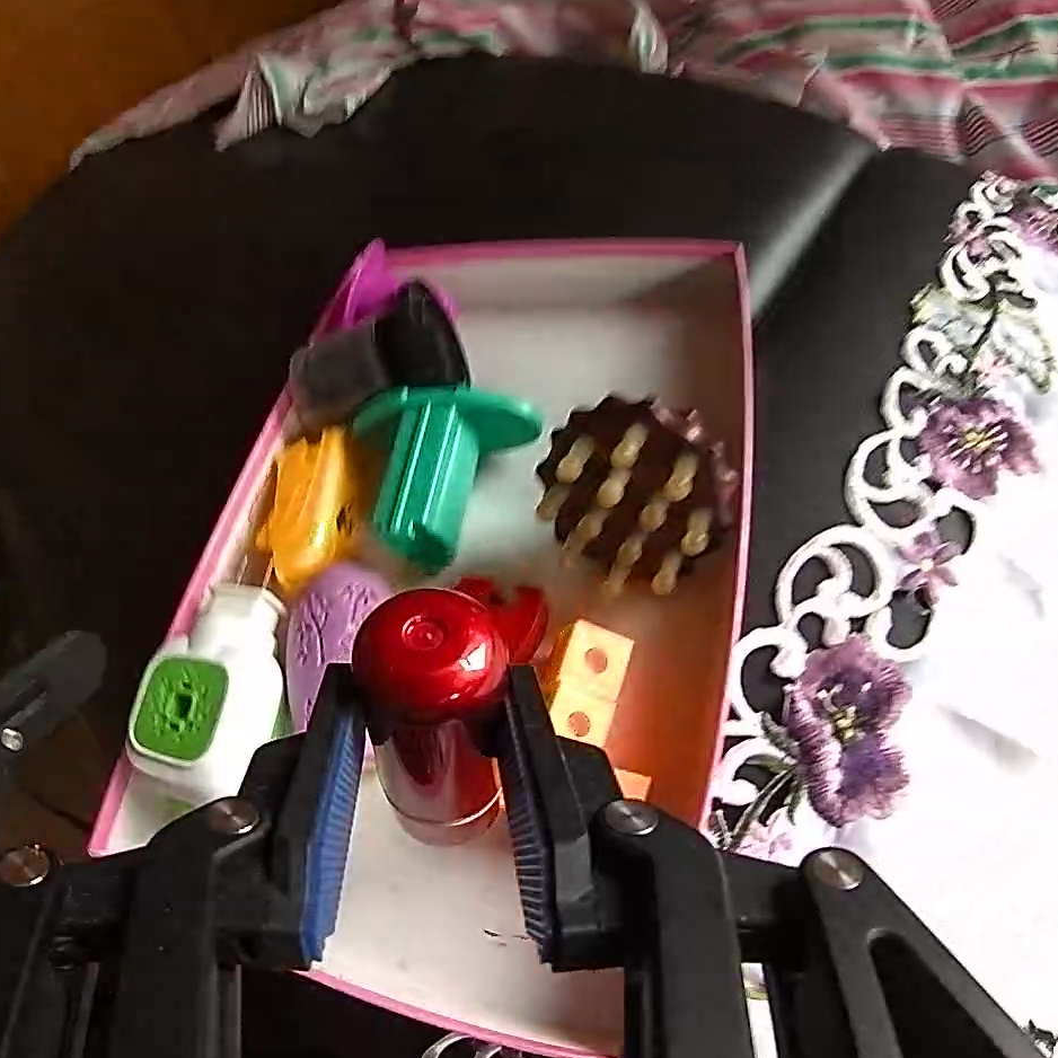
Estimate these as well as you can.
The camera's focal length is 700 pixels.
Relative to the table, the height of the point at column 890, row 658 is 0.0 inches.
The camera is 8.9 inches above the table.
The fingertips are 4.1 inches off the table.
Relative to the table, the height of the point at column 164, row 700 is 1.9 inches.
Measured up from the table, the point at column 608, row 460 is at 2.2 inches.
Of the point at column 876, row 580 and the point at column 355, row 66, the point at column 876, row 580 is lower.
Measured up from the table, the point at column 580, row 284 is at 0.7 inches.
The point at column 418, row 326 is 2.3 inches above the table.
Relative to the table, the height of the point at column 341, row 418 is 1.2 inches.
